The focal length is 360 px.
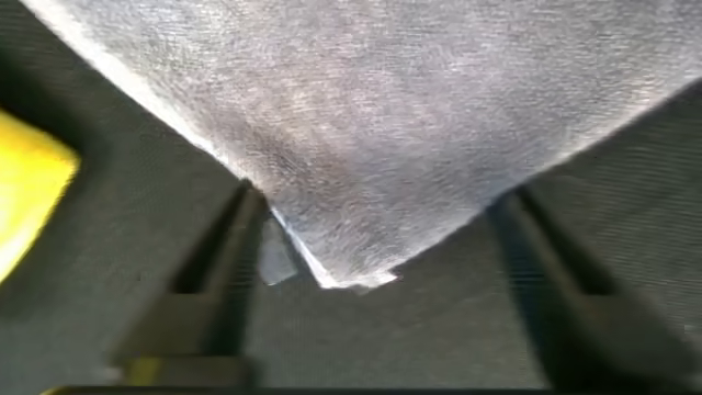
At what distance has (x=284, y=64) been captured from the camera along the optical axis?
0.315ft

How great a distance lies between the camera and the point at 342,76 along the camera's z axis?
0.315 feet

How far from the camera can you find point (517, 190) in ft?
0.34

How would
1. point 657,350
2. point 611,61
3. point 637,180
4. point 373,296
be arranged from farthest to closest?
point 373,296, point 637,180, point 611,61, point 657,350

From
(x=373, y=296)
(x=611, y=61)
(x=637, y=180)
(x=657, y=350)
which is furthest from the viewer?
(x=373, y=296)

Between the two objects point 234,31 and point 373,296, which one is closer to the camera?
point 234,31

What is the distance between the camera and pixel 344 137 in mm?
106

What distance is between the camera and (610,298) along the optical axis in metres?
0.07

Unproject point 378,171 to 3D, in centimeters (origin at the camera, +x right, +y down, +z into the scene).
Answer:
(1.1, -0.8, 11.1)

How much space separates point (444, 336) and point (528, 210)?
7.5 cm

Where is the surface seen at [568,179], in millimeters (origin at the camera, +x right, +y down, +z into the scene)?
(69, -5, 109)

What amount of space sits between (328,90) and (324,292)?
0.259 feet

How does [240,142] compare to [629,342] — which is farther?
[240,142]

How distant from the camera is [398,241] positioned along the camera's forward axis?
12.2 cm

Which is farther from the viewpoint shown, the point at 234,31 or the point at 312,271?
the point at 312,271

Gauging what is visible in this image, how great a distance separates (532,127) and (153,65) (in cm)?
10.8

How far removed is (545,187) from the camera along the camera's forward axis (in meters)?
0.11

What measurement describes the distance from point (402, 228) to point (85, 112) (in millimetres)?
107

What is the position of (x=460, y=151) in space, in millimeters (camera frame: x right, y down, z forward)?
(35, -13, 106)

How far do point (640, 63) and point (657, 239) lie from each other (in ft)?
0.21

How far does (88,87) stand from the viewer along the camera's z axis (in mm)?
105

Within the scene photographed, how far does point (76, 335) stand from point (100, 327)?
16mm

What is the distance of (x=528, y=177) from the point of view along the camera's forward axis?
0.11 metres
